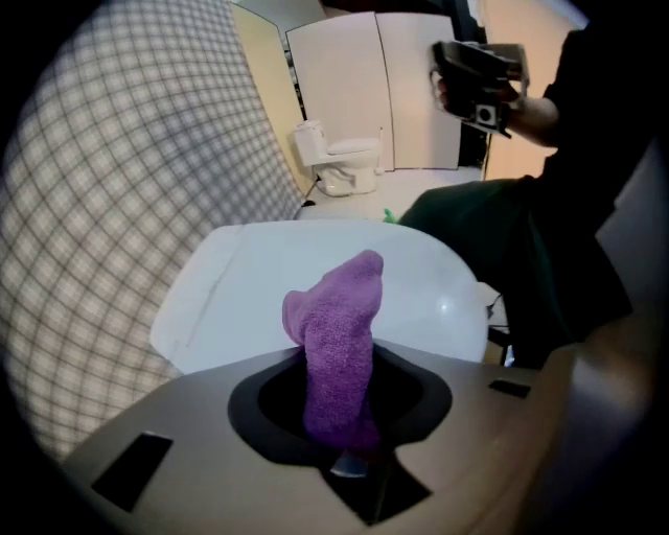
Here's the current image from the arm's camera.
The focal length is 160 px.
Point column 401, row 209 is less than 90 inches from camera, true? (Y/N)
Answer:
Y
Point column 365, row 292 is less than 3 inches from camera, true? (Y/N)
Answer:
N
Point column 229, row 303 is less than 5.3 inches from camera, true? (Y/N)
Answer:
N
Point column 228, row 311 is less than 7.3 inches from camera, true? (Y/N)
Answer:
N
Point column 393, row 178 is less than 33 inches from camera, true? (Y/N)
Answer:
N
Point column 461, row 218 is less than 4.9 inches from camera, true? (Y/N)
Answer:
N
